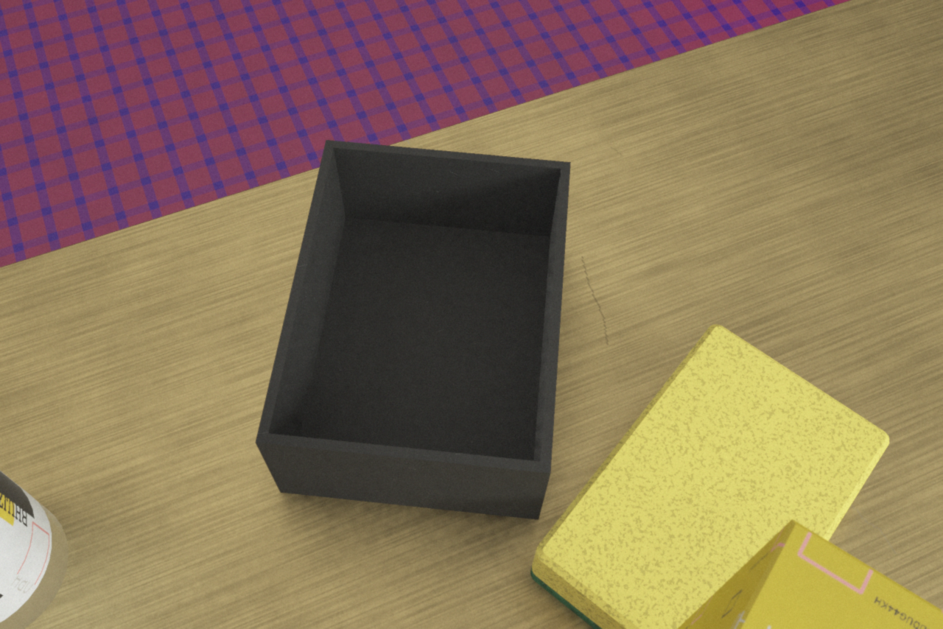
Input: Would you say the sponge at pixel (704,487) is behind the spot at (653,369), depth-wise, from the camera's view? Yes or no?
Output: no
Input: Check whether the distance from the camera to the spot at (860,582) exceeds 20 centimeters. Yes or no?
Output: no
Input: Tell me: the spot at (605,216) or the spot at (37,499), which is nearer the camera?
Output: the spot at (37,499)
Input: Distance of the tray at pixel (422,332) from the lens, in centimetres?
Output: around 35.5 centimeters
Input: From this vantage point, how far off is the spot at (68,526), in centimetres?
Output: around 31.9 centimeters
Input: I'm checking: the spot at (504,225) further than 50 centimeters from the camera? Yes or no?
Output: no
